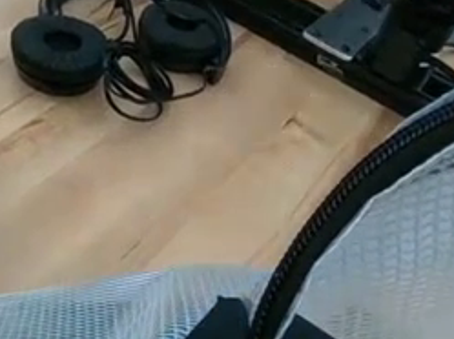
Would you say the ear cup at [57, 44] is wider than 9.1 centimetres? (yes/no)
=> no
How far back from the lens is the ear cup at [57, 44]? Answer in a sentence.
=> In camera coordinates, the ear cup at [57, 44] has a depth of 43.7 centimetres.
